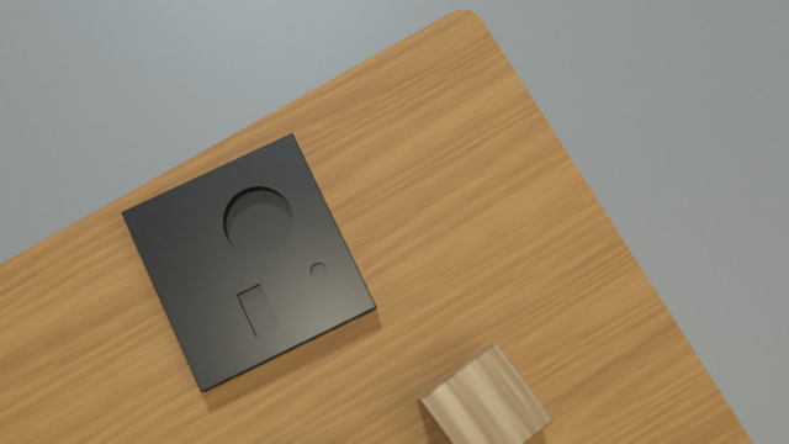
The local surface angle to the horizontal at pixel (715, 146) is 0 deg.
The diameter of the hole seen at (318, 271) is 0.007 metres.
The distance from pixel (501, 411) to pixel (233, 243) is 0.132 metres.
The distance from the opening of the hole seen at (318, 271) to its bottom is 0.004 metres.
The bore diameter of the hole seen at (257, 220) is 0.029 metres.
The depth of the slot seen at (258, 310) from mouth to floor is 0.005 metres.
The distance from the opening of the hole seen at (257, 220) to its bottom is 0.009 metres.
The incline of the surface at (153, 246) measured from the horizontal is 0 deg.
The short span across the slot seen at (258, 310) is 0.011 metres.
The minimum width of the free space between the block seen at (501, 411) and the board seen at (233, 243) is 0.039 metres.
